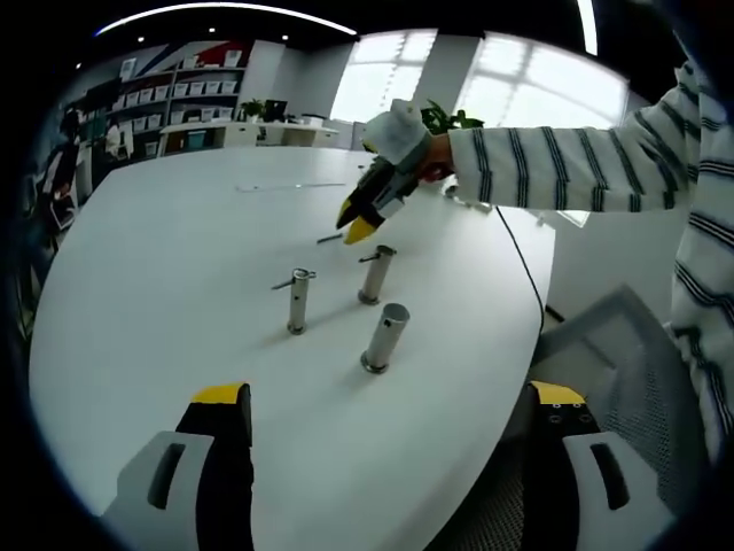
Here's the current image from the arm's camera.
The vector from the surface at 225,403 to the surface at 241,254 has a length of 9.6 inches.
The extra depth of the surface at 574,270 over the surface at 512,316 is 59.0 inches.
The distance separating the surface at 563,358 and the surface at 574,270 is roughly 88.4 inches.
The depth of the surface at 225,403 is 2.8 inches.
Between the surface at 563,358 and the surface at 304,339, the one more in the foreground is the surface at 304,339.
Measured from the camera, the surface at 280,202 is 16.6 inches away.
